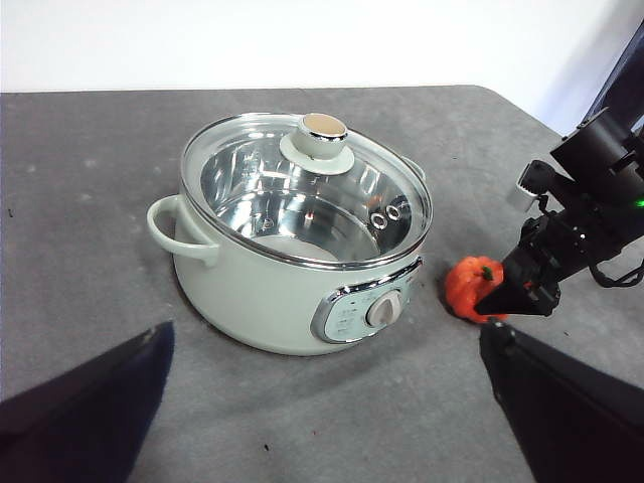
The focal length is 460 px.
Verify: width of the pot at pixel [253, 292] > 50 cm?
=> Nope.
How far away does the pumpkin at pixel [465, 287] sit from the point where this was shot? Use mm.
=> 512 mm.
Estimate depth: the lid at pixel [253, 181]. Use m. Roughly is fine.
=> 0.50 m.
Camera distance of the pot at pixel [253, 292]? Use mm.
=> 371 mm.
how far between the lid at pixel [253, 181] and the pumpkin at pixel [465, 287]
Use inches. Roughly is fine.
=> 10 in.
